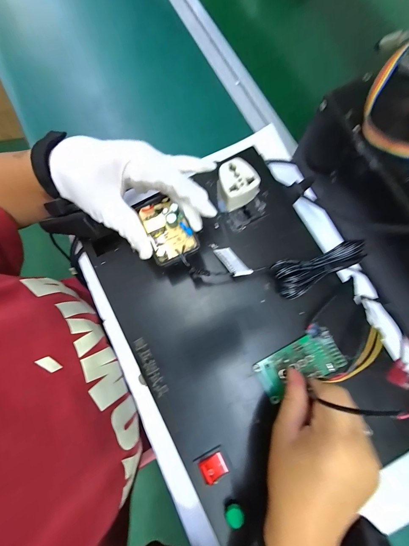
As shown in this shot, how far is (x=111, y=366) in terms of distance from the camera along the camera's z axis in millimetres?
292

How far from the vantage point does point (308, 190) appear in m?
0.32

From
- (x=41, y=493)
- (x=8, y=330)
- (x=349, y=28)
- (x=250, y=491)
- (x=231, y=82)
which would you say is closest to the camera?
(x=41, y=493)

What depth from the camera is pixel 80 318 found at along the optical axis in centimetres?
27.3

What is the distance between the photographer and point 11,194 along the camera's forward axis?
26.8 cm

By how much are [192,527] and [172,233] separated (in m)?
0.31

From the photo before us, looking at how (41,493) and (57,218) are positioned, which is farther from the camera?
(57,218)

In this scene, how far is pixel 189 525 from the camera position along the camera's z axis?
11.01 inches

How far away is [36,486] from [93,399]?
0.08 metres

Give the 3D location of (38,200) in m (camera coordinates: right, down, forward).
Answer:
(-0.175, -0.076, 0.271)

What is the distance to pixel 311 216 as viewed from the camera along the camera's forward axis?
0.32 meters

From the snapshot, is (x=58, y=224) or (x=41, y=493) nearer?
(x=41, y=493)

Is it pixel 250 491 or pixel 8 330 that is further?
pixel 250 491

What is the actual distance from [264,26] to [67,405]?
4.466 feet

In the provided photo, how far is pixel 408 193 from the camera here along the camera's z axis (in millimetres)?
233

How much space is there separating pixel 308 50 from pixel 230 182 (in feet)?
3.25

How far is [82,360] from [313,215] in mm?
311

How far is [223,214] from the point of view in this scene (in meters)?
0.28

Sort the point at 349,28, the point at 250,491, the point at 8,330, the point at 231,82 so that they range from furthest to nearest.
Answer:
the point at 349,28 → the point at 231,82 → the point at 250,491 → the point at 8,330

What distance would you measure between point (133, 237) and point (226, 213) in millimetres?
111

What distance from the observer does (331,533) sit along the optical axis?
6.87 inches

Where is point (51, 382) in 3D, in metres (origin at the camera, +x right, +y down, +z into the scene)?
(-0.133, 0.095, 0.225)

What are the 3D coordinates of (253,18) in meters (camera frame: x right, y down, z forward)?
(0.190, -0.988, 0.999)
